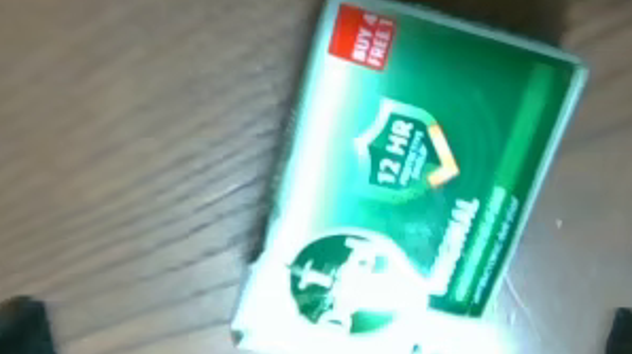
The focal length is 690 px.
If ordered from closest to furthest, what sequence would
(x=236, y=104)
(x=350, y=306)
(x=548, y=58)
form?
(x=548, y=58) → (x=350, y=306) → (x=236, y=104)

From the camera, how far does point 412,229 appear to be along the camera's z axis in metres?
0.15

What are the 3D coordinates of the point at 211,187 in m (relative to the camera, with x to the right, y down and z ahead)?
(-0.028, 0.002, 0.184)

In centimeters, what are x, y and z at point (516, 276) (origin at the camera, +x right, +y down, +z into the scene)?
(5.3, 2.6, 18.5)

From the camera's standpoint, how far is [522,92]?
0.443 ft

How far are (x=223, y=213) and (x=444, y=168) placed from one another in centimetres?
6.9

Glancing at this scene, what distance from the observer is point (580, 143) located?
17.1cm

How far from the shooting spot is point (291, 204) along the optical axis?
0.15 m

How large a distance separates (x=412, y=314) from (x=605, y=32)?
81 millimetres

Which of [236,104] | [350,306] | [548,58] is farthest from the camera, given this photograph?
[236,104]

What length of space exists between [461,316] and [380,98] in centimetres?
5.1

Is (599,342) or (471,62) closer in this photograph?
(471,62)

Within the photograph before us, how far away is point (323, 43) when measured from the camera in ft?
0.45

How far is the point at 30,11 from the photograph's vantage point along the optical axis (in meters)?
0.17

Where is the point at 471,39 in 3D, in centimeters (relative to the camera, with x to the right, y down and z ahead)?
(3.1, -2.7, 13.3)

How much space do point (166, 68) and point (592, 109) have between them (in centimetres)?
10.7

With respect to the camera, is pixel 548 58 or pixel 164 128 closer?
pixel 548 58

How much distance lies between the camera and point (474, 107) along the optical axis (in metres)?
0.14

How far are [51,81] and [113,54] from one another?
1.9 centimetres

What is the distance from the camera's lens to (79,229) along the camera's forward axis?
19.2 cm

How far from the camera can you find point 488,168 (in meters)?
0.14

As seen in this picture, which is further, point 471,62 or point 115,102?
point 115,102

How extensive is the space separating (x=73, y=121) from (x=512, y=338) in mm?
131
